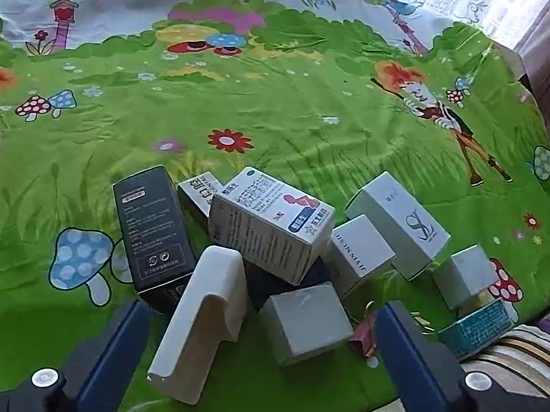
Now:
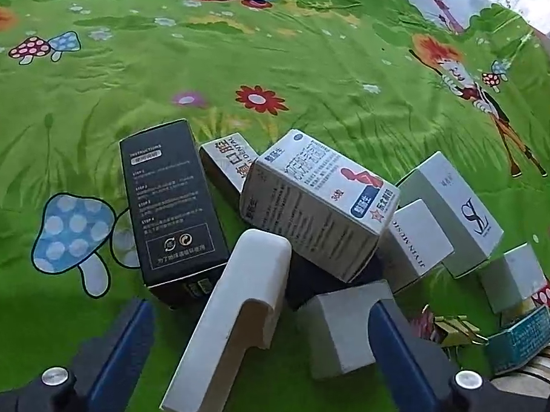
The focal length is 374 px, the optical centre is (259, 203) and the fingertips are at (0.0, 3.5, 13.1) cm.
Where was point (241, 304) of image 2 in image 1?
[201, 300]
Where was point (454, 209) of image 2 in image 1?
[398, 220]
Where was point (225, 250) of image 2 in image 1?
[193, 263]
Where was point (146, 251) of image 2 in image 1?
[136, 267]
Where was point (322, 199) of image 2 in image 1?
[266, 220]
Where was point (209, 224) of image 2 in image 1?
[181, 244]
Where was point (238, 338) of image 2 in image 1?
[207, 330]
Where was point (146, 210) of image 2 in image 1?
[134, 236]
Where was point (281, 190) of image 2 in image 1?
[235, 215]
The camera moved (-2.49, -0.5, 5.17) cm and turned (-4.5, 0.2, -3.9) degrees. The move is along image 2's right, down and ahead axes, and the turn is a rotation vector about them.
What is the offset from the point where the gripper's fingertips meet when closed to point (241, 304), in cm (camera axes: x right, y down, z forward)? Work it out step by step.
In image 1: (201, 300)
Lens distortion: small
Without the rotation = (201, 300) rotated by (4.5, -0.2, 3.9) degrees = (195, 265)
Disparity in x = 195 - 241 = -46 px
Pixels from centre = 195 - 259 = -64 px
Depth = (focal length * move right - pixels from centre * move ahead) / disparity = (374 * (-2.49) - (-64) * 5.17) / (-46) = (-931.26 - (-330.88)) / (-46) = -600.38 / (-46) = 13.1 cm
Right of the camera = (x - centre x) * depth / focal length = (241 - 259) * 13.1 / 374 = -0.6 cm
Down from the camera = (y - centre y) * depth / focal length = (304 - 203) * 13.1 / 374 = 3.5 cm
From the fingertips = (right, down, depth) - fingertips = (-0.6, 3.5, 13.1) - (0.0, 3.5, 13.1) = (-0.6, 0.0, 0.0) cm
Would closing now pinch that exact spot? yes
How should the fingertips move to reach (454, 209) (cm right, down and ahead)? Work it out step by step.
In image 1: (398, 220)
Lens distortion: too large to triangulate
Depth by eye ~ 23.1 cm
Right of the camera ~ 13.3 cm
Down from the camera ~ 0.4 cm
From the fingertips = (right, down, depth) - fingertips = (13.3, 0.4, 23.1) - (0.0, 3.5, 13.1) = (13.3, -3.1, 10.0) cm
Would closing now pinch that exact spot? no
